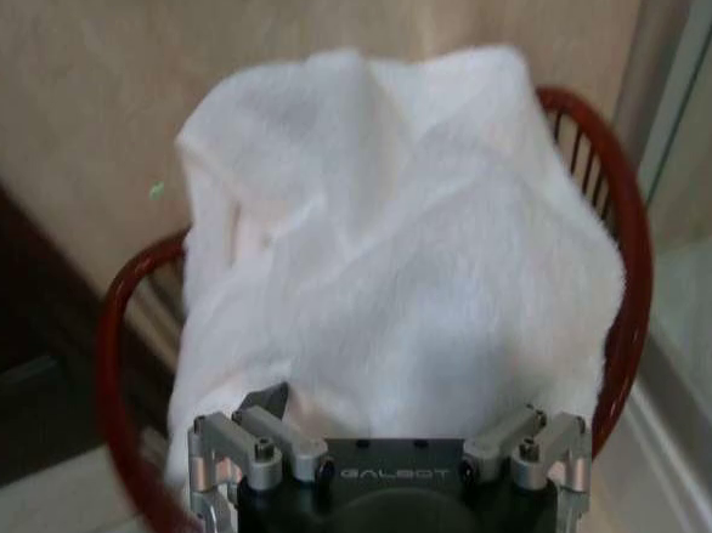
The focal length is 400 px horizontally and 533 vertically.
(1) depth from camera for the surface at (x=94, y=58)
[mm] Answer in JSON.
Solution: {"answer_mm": 279}
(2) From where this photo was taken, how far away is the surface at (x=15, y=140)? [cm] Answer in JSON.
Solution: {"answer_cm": 29.8}
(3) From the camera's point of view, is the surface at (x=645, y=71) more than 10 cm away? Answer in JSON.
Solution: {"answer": true}
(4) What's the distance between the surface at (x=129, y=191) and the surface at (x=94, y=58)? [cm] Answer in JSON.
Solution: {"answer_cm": 8.9}
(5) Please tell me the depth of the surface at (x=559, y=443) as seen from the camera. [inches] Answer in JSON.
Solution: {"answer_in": 5.3}
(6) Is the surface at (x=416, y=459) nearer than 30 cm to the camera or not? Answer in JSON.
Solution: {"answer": true}
